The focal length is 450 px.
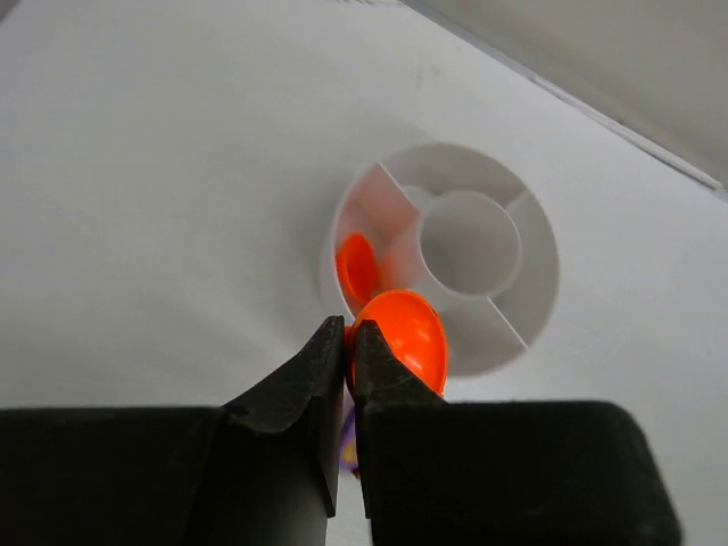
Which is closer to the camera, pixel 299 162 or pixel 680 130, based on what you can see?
pixel 299 162

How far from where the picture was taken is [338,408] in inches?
4.80

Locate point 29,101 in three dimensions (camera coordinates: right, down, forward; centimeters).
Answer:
(-24.5, -12.9, 31.9)

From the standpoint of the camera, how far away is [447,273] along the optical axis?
0.342m

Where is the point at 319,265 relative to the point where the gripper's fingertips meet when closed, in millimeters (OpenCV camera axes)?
(-32, -27, 196)

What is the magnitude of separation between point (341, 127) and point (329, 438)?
319 millimetres

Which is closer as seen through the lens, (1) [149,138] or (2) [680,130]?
(1) [149,138]

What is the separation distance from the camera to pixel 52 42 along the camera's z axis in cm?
33.1

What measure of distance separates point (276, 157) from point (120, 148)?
0.115 meters

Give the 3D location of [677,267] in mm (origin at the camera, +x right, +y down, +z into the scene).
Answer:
(301, -11, 428)

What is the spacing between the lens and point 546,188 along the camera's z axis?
409 mm

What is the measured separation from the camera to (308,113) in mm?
368

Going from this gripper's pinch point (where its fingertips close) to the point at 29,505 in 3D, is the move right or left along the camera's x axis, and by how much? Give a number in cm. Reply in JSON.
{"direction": "left", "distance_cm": 1.7}

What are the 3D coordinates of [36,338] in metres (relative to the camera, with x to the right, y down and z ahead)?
(-0.220, 0.039, 0.293)

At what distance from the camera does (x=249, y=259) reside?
0.335 meters

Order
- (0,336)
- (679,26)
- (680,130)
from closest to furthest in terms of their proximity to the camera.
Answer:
(0,336) < (679,26) < (680,130)

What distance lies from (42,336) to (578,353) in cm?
41.1

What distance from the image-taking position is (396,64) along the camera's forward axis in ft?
1.304

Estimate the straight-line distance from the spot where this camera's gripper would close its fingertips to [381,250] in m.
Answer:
0.167

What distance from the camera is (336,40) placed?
0.388 m

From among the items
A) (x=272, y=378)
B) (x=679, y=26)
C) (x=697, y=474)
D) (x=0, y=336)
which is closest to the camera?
(x=272, y=378)

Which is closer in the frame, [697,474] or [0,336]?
[0,336]

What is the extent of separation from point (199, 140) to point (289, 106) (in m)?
0.078

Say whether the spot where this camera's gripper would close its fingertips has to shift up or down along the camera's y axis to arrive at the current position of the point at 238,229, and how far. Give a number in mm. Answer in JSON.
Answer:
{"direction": "up", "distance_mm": 54}

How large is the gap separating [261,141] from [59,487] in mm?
353

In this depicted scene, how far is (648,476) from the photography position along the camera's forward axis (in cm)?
3.1

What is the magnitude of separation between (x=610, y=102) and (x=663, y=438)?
1.059 ft
